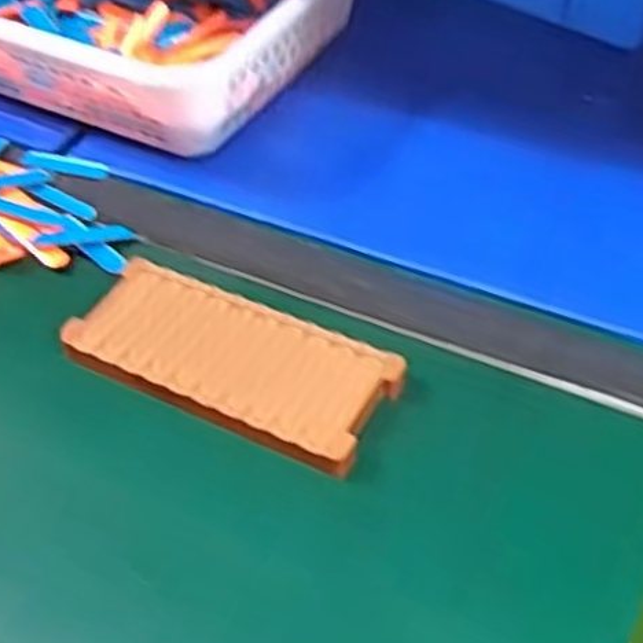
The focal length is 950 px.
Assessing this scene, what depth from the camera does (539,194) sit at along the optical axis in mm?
634

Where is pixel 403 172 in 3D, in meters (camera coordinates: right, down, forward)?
(0.053, -0.096, 0.640)

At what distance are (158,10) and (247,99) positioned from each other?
0.093 meters

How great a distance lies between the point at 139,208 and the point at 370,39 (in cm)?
22.3

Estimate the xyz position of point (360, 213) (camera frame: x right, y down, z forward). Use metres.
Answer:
(0.024, -0.068, 0.620)

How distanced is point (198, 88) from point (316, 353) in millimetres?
195

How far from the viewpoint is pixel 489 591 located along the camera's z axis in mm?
421

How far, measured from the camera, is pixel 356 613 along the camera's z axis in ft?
1.371

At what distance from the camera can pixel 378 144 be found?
65.3 cm

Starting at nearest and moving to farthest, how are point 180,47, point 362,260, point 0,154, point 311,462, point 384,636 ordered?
point 384,636
point 311,462
point 362,260
point 0,154
point 180,47

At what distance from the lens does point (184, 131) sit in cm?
61.3

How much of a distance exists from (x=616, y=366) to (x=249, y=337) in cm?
18.7

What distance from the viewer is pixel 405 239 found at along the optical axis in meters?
0.615

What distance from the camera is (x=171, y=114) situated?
607 mm

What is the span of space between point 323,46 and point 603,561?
0.441 meters

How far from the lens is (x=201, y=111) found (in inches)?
23.82

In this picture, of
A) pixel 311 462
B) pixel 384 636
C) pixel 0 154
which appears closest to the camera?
pixel 384 636

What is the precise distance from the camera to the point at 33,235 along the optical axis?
57.2cm

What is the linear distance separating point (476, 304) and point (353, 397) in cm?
9.7

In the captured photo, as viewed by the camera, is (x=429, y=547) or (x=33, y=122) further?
(x=33, y=122)

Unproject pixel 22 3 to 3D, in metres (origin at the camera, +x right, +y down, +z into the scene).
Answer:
(-0.222, -0.234, 0.716)

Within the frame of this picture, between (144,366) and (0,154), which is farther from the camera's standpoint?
(0,154)
